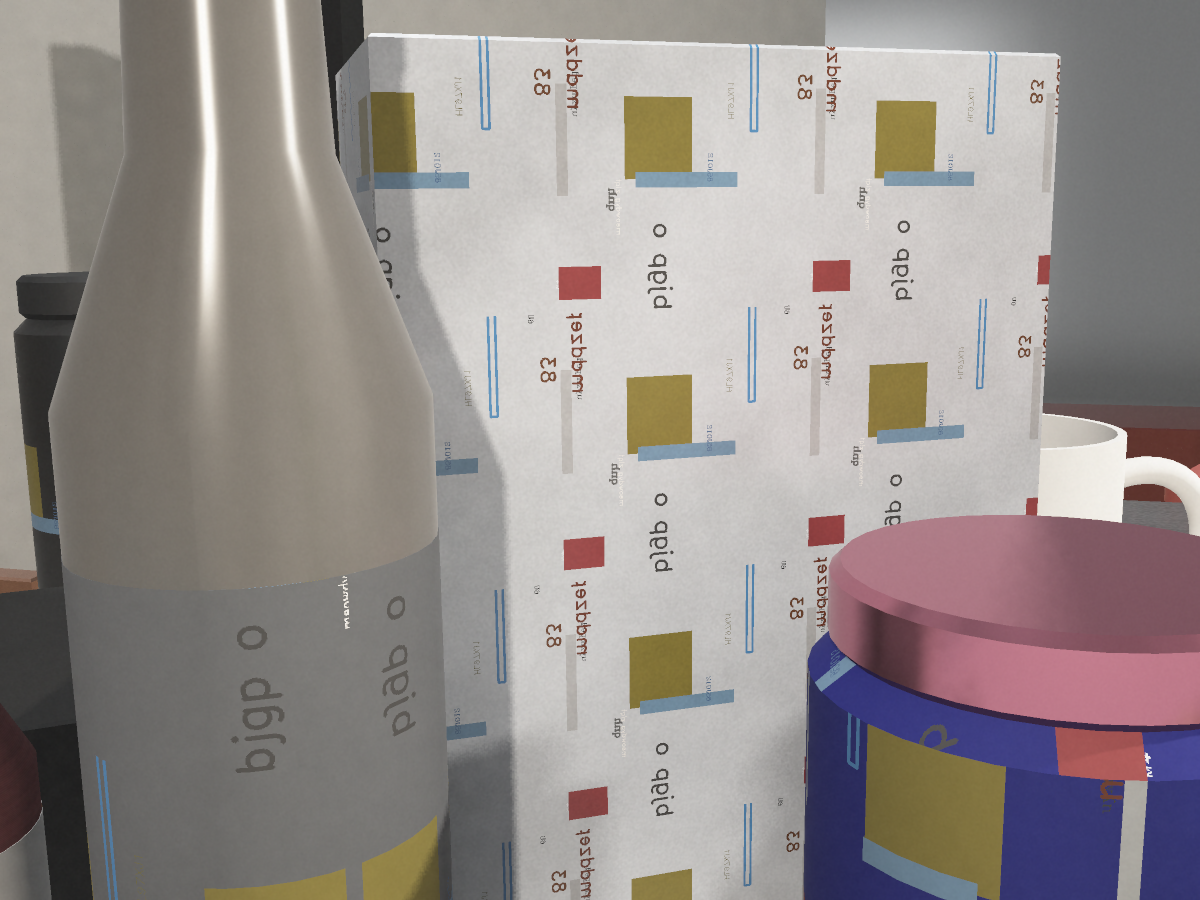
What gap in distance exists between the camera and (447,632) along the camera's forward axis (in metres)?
0.261

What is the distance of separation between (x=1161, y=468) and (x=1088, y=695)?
0.299 metres

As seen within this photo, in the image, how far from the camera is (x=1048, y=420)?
48.5 cm

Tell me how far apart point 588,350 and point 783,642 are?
82 mm

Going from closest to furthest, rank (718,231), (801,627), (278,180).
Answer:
1. (278,180)
2. (718,231)
3. (801,627)

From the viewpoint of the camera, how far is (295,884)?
0.617ft

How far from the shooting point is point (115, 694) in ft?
0.607

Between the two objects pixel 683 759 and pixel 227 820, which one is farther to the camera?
pixel 683 759

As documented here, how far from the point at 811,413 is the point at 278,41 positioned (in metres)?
0.143

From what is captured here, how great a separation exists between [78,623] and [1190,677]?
16.5 centimetres

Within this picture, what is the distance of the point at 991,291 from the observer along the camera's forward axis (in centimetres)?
28.5

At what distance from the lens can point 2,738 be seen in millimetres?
220

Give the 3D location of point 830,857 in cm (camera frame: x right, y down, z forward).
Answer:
(4.0, 7.0, 21.5)

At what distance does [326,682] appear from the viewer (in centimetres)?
18.5

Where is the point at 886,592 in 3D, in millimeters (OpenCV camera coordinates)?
(47, 23, 204)

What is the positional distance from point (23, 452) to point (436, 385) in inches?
110.48

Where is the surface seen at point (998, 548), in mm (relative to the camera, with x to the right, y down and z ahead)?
(74, 18, 230)

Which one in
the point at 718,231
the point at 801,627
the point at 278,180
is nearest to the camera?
the point at 278,180

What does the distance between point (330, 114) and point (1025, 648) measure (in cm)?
13.4

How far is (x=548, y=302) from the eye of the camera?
0.255 meters

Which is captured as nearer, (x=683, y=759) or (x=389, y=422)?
(x=389, y=422)

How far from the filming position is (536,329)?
10.06 inches

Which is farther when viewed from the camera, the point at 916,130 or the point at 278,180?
the point at 916,130
